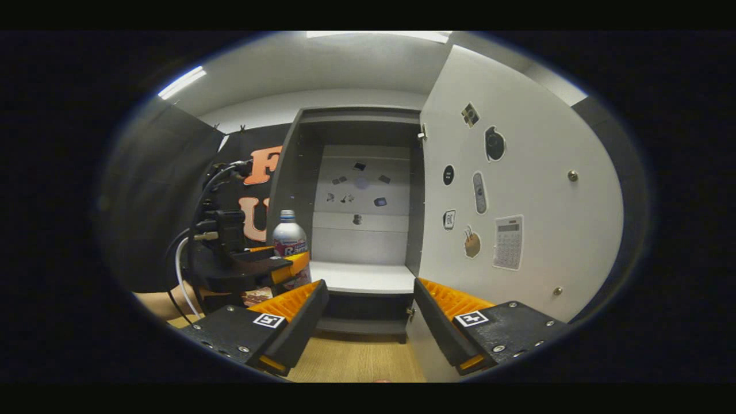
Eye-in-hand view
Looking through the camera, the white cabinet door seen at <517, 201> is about 127 millimeters away.
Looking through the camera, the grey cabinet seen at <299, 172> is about 568 millimeters away.
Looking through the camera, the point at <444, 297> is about 107 millimeters away.
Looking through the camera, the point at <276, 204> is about 438 millimeters away.
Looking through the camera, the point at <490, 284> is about 150 millimeters away.
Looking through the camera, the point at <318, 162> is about 759 millimeters away.
